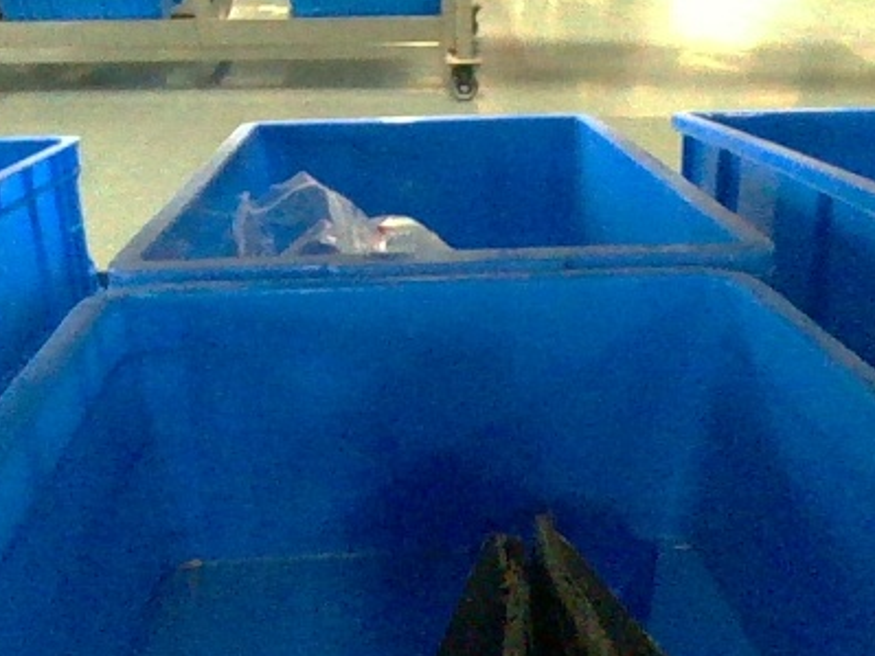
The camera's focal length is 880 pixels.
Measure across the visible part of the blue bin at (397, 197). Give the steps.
Actual size ≈ 34.3 cm
Opposite edges: (170, 202), (697, 192)
Apparent size = sqrt((697 - 170)^2 + (202 - 192)^2) = 527 px
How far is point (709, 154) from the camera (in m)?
0.791
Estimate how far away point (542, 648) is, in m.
0.097
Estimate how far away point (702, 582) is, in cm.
45.0
